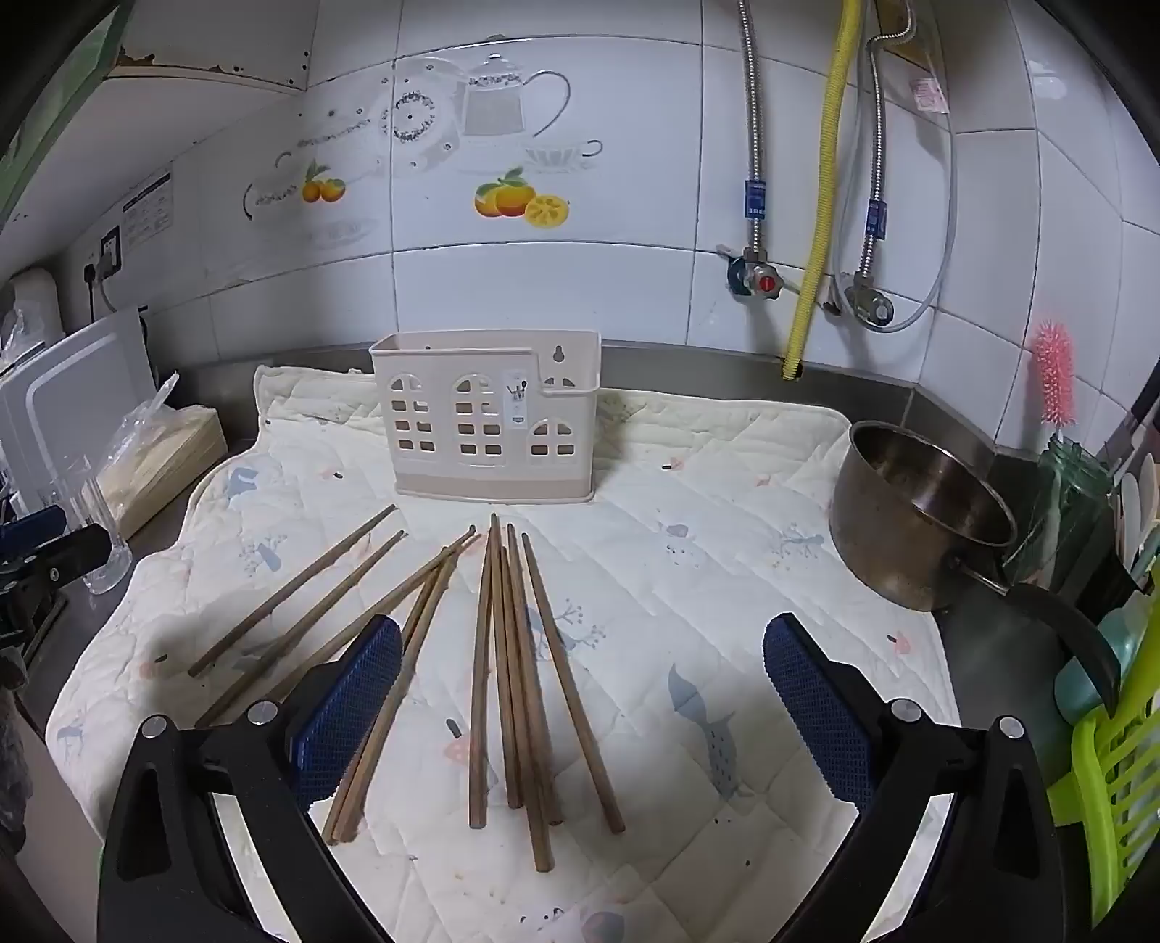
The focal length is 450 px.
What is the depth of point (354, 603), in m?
0.290
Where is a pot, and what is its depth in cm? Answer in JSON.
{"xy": [916, 521], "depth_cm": 25.1}
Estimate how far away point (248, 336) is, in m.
0.470
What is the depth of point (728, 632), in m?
0.279
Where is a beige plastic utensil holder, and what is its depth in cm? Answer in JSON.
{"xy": [485, 414], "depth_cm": 35.5}
